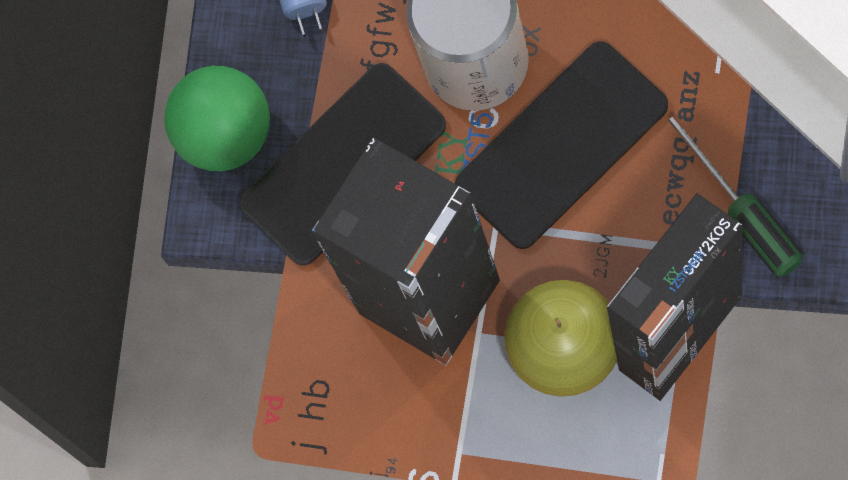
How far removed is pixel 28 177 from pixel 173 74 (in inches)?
18.70

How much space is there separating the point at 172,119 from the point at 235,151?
4.9 centimetres

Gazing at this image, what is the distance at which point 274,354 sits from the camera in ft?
5.928

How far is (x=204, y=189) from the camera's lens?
1845mm

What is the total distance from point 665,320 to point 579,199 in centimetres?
23.2

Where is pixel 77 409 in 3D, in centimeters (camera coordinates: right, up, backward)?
(-34.1, -16.7, -258.0)

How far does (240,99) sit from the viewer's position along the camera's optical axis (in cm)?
179.0

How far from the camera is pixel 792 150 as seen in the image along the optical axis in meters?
1.804

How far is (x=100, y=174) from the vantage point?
260.5 cm

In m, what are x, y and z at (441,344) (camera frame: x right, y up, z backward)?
(0.012, -0.070, -1.743)

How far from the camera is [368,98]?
1.840m

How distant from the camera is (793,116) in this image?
180.3 cm

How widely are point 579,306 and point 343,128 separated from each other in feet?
0.757

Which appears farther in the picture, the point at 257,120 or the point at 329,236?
the point at 257,120

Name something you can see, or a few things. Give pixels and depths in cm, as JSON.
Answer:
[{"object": "phone", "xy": [334, 153], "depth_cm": 183.2}]

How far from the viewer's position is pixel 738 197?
178.5 centimetres

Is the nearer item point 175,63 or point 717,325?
point 717,325

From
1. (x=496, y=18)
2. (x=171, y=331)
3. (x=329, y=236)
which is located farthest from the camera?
(x=171, y=331)
